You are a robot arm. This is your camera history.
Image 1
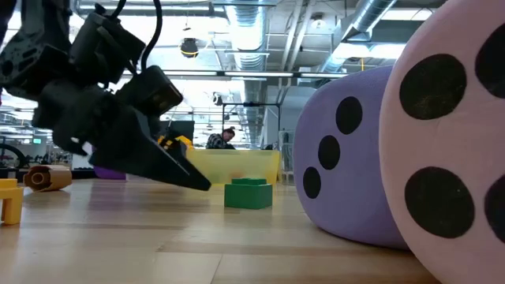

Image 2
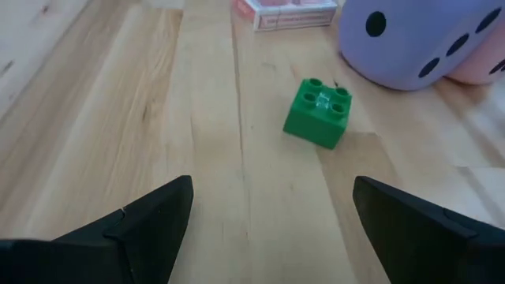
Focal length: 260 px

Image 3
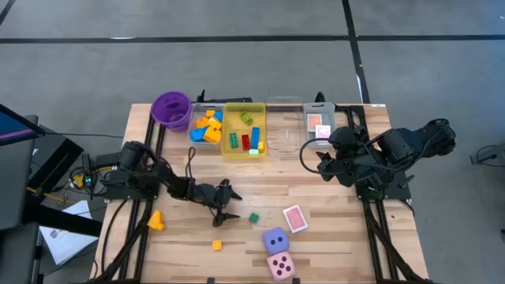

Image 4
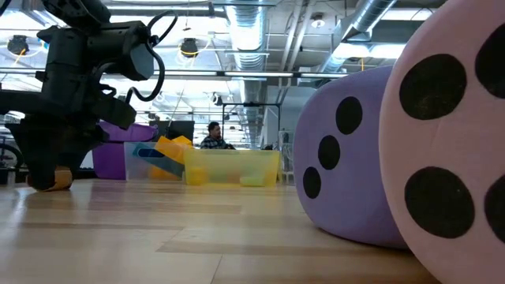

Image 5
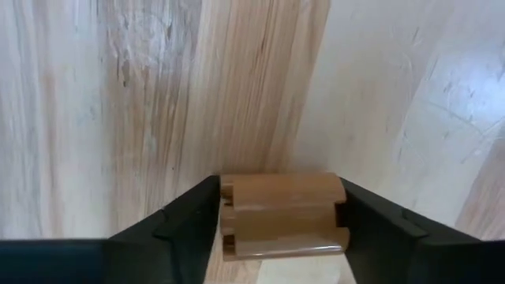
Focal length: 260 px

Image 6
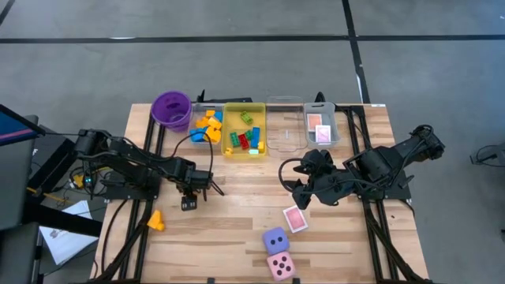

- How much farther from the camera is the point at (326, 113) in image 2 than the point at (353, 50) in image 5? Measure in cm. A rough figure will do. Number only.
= 5
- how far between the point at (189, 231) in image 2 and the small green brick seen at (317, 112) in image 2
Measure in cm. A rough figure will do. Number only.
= 9
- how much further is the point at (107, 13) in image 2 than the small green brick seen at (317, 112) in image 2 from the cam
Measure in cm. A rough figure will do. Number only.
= 7
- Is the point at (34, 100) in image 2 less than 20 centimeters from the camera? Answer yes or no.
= Yes
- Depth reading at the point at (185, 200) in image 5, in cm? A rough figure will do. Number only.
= 8
